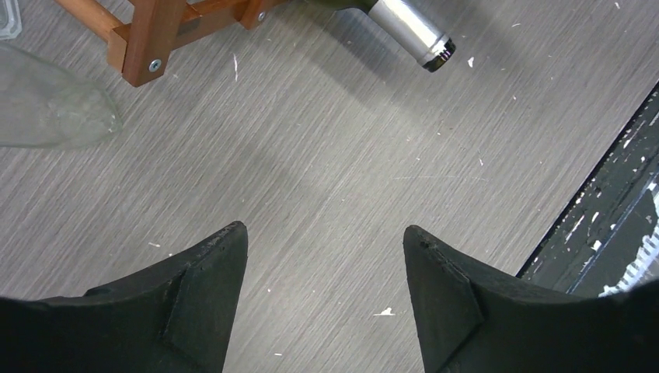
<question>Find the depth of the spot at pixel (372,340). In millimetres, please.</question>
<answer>360 mm</answer>
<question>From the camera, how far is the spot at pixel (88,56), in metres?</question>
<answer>0.302 m</answer>
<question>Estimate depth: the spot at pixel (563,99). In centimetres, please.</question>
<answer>36.9 cm</answer>
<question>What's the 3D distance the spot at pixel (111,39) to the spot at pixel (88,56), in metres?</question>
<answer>0.204 m</answer>
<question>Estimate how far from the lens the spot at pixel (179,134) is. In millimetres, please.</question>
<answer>318 mm</answer>
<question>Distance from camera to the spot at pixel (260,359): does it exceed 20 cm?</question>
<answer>yes</answer>
